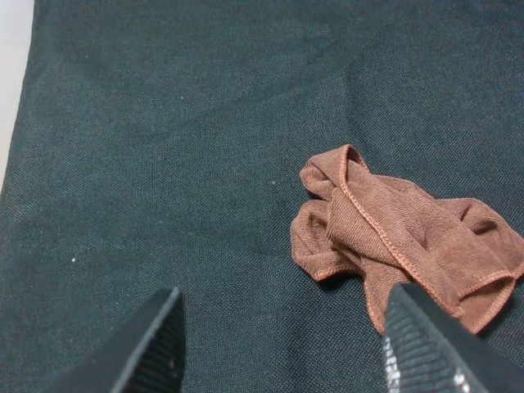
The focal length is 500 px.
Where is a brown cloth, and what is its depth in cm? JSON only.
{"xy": [373, 227], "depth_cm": 31.7}
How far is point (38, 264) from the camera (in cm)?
37.8
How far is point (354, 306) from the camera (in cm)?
35.3
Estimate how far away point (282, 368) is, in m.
0.334
